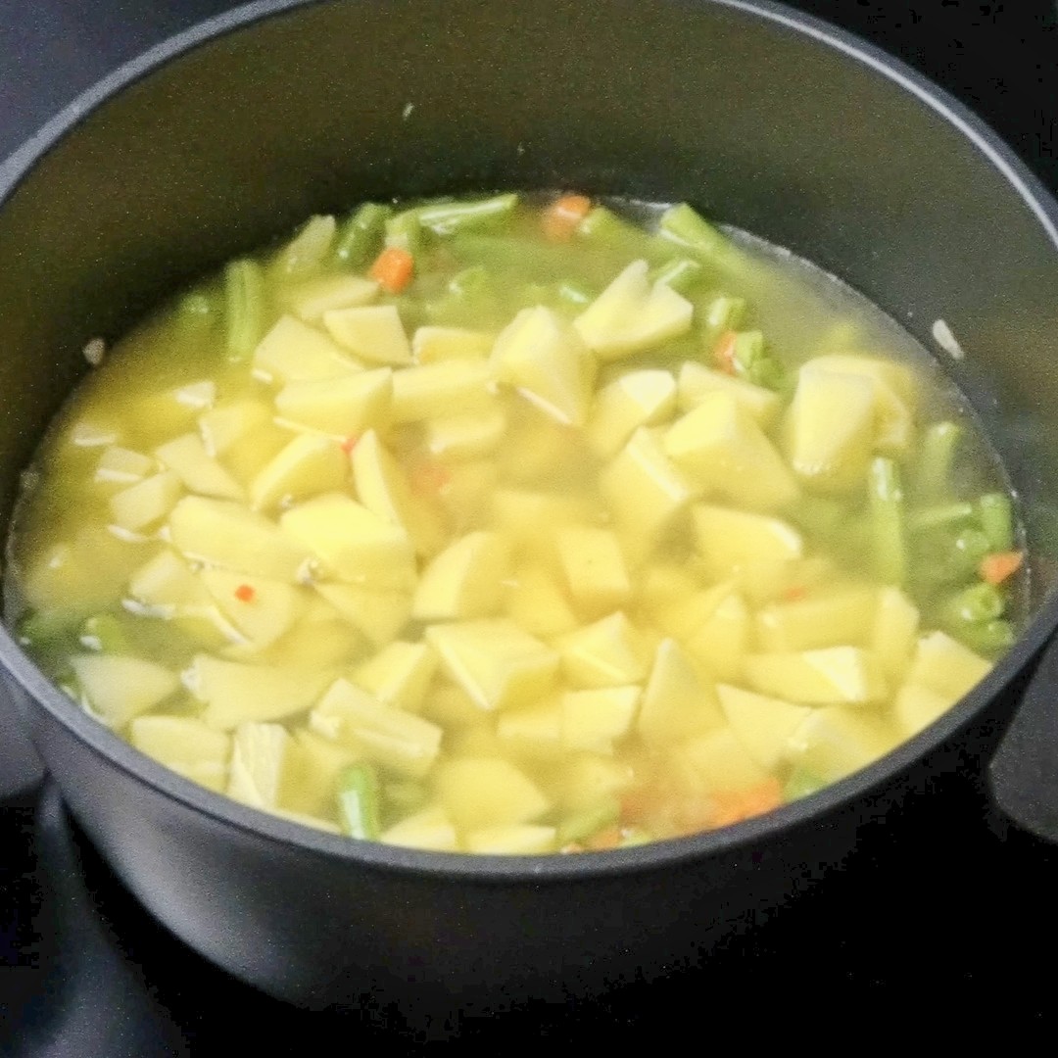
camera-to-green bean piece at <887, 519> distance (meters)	0.506
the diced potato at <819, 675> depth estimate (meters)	0.469
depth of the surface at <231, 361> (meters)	0.533
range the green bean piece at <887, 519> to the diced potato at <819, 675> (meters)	0.052
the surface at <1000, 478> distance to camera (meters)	0.524
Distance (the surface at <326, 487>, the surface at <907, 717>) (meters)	0.133
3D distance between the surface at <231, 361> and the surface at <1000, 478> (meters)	0.178
